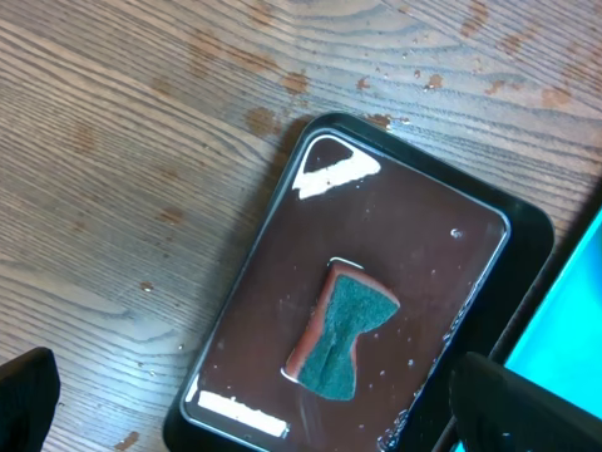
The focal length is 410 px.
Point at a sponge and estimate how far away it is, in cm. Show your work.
Location: (346, 333)
Edge pixels: (312, 391), (369, 276)
Apparent size = sqrt((369 - 312)^2 + (391 - 276)^2) = 128 px
Physical size: about 9.5 cm
Distance = focal length * physical size / apparent size = 410 * 9.5 / 128 = 30.4 cm
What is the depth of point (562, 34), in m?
0.288
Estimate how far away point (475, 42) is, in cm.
28.9
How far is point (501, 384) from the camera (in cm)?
7.8
